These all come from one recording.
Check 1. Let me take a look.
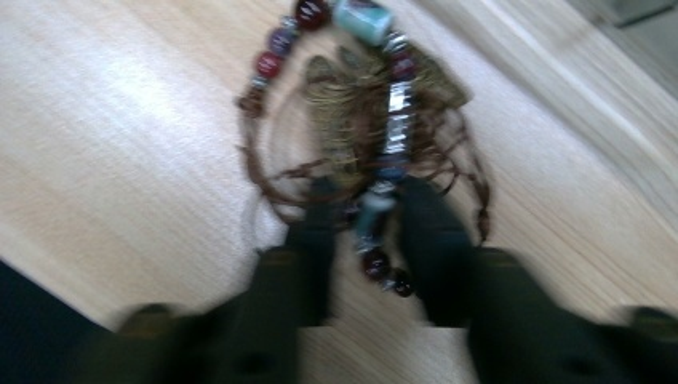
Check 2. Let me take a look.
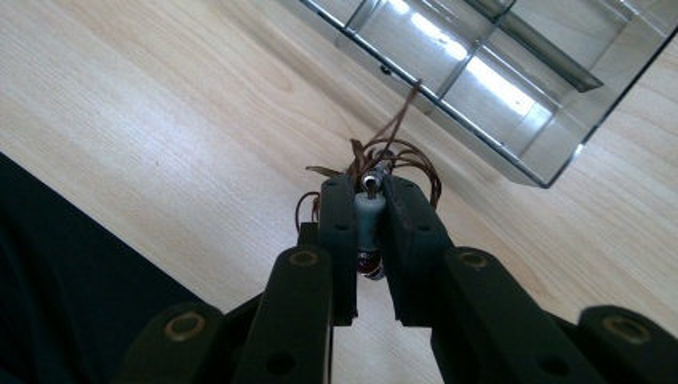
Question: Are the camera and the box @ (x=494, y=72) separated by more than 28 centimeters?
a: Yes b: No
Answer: b

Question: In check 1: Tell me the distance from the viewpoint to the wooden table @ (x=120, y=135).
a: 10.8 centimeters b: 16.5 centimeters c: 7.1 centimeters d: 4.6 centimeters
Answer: a

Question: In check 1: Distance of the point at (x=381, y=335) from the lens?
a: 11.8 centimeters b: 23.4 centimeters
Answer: a

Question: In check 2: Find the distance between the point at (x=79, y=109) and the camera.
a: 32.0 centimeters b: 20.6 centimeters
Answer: b

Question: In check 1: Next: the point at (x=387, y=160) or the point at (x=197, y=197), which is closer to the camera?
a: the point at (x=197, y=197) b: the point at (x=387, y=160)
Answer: b

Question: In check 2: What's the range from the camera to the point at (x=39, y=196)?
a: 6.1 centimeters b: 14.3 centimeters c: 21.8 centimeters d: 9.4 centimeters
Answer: c

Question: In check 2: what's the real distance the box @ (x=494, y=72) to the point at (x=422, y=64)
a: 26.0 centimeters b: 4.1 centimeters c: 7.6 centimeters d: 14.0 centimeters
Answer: b

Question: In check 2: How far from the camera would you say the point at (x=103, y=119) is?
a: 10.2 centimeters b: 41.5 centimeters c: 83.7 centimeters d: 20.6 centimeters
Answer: d

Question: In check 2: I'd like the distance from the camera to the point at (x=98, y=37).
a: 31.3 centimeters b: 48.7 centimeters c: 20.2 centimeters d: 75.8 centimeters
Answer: c

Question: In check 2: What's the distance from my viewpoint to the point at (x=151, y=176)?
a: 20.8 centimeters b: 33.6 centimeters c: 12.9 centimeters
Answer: a

